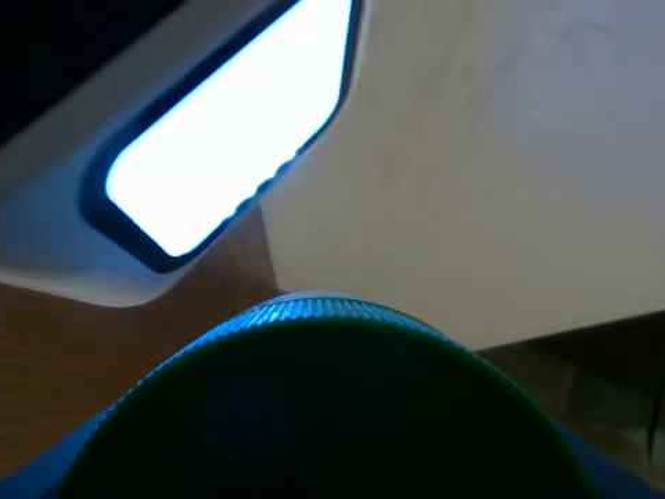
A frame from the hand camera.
Query: Along the optical axis, what's the offset from pixel (189, 31) to pixel (374, 295)?
Result: My estimate is 20 in.
Query: I'd like to know which is nearer the camera: pixel (493, 49) or pixel (353, 167).
Result: Pixel (493, 49).
Query: Report the point-to-point distance between pixel (574, 417) and pixel (493, 49).
Result: The distance is about 30 in.
Query: How far is it from pixel (189, 31) over to pixel (374, 295)?
Result: approx 21 in
Query: What depth would a depth sensor at the camera report for pixel (574, 417)?
Result: I'd estimate 31 in.
Query: Range to pixel (631, 50)?
Result: Pixel (631, 50) sits about 8 in away.
